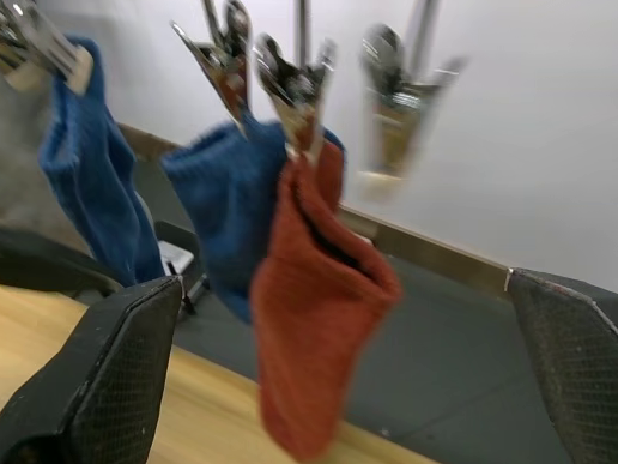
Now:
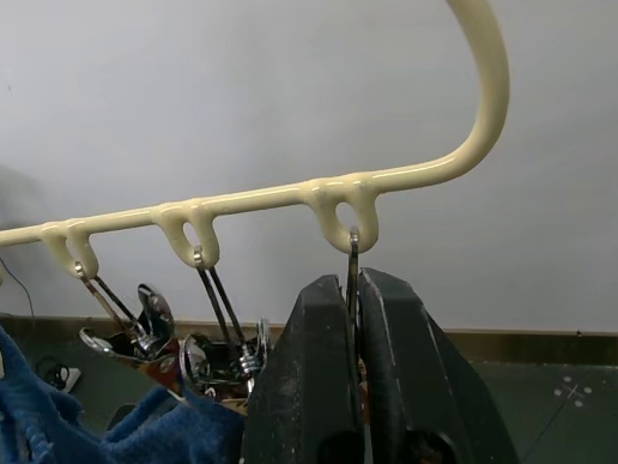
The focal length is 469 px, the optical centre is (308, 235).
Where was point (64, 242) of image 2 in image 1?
moved
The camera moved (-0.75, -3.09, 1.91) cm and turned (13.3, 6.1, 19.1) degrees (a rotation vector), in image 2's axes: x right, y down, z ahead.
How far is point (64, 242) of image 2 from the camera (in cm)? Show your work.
Match in image 1: it moved, so can't triangulate
Estimated depth ~ 19.4 cm
